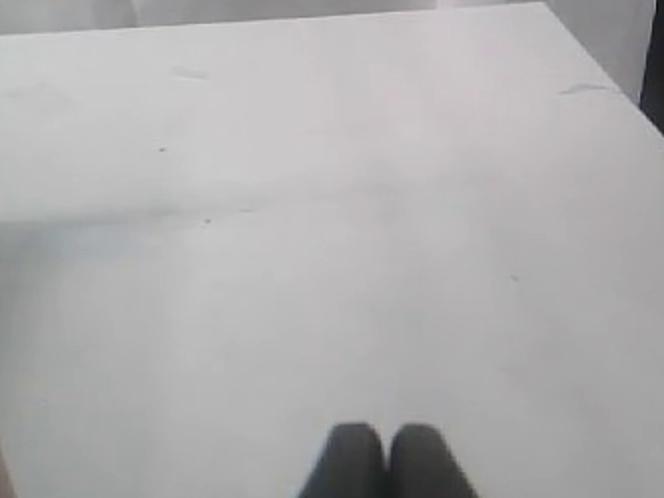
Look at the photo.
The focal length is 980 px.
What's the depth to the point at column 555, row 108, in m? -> 0.62 m.
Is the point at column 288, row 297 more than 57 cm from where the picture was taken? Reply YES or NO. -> NO.
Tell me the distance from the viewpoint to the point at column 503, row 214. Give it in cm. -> 51 cm.
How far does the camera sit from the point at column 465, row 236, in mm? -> 489 mm.
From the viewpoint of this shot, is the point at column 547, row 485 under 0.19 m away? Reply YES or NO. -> NO.
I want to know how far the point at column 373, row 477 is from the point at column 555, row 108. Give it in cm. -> 54 cm.
